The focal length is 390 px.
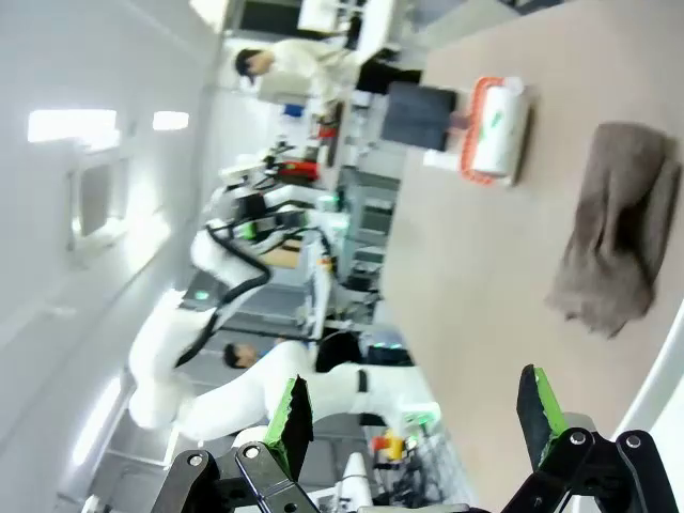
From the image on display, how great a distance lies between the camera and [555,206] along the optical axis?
0.349m

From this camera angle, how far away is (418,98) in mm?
438

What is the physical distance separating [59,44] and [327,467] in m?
3.942

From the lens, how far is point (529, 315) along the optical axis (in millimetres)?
374

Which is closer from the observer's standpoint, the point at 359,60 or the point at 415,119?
the point at 415,119

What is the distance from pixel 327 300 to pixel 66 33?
2341 mm

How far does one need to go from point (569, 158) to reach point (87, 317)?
3.106m

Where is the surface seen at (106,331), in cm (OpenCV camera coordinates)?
(-193.7, 53.9, 287.5)

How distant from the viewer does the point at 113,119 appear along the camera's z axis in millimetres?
2558

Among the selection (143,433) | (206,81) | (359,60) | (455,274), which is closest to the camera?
(455,274)

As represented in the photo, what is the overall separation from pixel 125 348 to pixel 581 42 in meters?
3.866

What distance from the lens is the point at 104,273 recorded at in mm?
2796

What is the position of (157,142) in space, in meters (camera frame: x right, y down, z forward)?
(-1.819, -1.277, 3.562)

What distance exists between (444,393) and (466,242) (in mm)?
224

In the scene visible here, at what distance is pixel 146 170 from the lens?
3406 mm

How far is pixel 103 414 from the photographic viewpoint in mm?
2765

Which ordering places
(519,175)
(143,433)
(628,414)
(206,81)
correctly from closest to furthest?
(628,414)
(519,175)
(143,433)
(206,81)

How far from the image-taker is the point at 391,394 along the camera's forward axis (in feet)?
2.647

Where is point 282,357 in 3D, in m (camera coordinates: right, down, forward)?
(-0.117, 0.196, 0.834)

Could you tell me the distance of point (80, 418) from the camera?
2388mm

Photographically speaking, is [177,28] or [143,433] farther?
[177,28]

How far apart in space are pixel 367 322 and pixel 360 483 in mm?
1504
